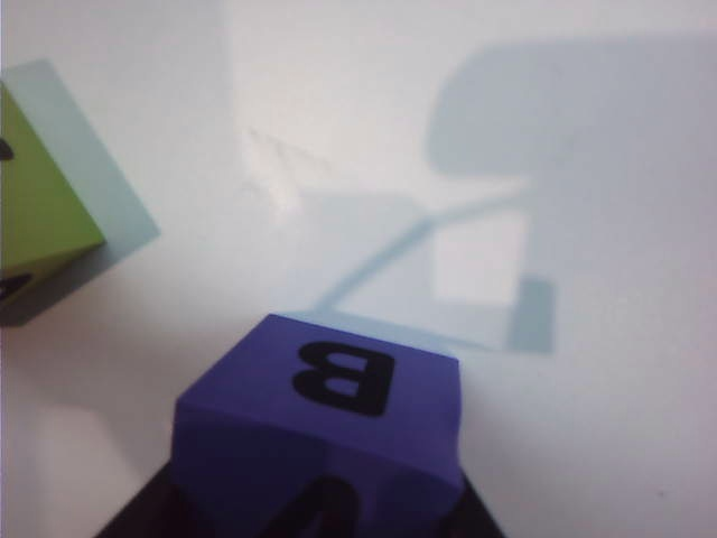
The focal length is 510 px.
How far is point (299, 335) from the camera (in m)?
0.121
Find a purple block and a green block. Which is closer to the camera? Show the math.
Purple block: pixel (319, 430), depth: about 8.1 cm
Green block: pixel (48, 226), depth: about 11.7 cm
Compare the depths: 8.1 < 11.7
Closer to the camera: purple block
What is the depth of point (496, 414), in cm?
12.9
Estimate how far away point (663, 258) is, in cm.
11.5
